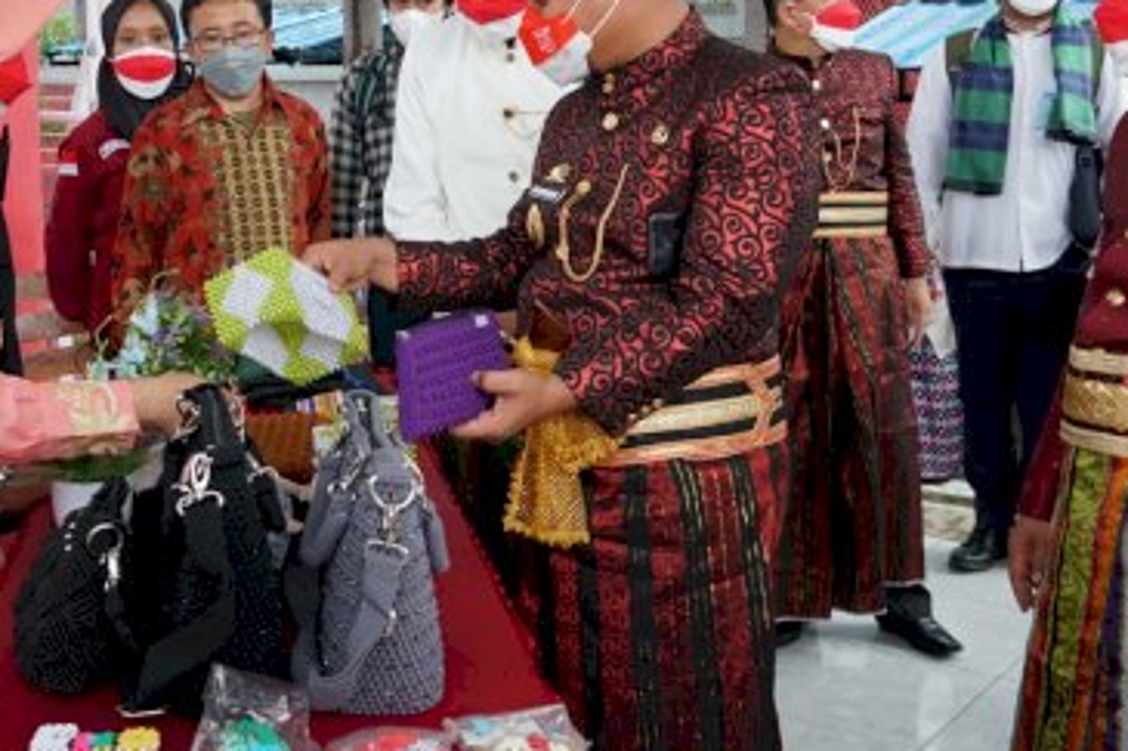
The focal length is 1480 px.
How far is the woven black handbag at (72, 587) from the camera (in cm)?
168.2
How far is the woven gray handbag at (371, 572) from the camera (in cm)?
168.0
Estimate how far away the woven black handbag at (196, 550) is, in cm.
165.3
